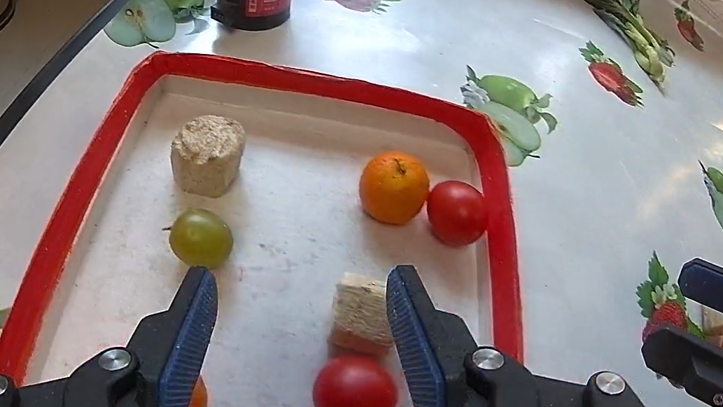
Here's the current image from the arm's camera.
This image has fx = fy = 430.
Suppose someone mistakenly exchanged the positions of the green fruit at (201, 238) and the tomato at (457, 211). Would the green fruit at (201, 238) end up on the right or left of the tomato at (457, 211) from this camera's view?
right
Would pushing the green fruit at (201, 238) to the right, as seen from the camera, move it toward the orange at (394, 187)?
yes
